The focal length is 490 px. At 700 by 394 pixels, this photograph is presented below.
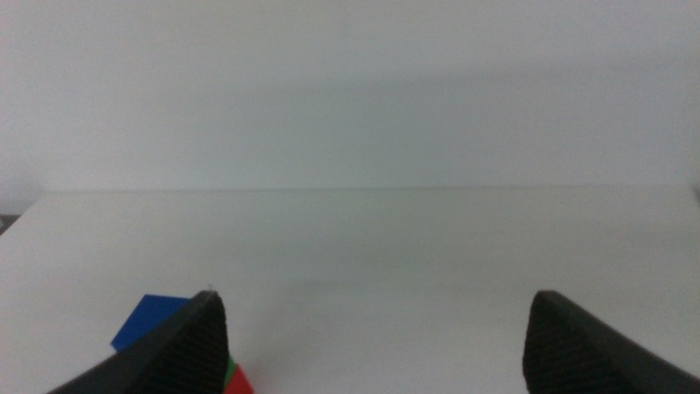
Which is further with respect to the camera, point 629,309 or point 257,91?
point 257,91

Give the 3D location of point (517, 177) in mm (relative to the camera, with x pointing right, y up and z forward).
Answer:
(235, 29, 664)

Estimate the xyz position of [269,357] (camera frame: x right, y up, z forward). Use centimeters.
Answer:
(-7.8, -16.8, 52.7)

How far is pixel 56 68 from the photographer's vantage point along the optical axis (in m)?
0.70

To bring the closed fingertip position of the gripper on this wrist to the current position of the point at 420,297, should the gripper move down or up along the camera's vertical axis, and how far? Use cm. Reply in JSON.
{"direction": "down", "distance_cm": 7.8}

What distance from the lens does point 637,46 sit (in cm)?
52.7

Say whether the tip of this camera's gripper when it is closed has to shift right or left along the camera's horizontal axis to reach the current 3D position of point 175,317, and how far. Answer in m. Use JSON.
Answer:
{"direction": "left", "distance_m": 0.041}

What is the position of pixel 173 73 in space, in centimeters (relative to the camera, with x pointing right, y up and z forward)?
(-22.8, 16.9, 66.7)

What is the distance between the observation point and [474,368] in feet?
1.57

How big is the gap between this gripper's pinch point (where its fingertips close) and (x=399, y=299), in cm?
45.0

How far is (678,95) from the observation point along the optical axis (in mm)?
551

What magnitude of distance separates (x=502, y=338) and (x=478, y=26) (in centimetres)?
33.4

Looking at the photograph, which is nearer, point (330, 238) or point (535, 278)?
point (535, 278)

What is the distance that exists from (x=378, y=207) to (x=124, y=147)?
0.41m

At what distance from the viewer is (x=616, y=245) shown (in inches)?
22.29

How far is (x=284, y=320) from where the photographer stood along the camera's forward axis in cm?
56.3

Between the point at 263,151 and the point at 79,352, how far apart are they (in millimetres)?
345

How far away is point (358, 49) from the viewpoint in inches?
23.33

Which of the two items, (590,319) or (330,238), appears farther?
(330,238)

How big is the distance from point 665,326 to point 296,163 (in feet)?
1.59

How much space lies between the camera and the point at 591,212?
61.4 centimetres

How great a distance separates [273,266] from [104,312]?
21.7 centimetres

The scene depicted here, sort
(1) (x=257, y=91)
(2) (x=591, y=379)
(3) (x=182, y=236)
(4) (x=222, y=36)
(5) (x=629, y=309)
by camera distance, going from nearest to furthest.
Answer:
(2) (x=591, y=379)
(5) (x=629, y=309)
(4) (x=222, y=36)
(1) (x=257, y=91)
(3) (x=182, y=236)

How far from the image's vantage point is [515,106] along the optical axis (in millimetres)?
599

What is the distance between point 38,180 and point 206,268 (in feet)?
1.40

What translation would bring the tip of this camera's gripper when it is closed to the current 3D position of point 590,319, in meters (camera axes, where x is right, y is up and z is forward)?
(0.043, 0.008, -0.018)

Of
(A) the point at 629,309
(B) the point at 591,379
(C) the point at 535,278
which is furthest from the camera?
(C) the point at 535,278
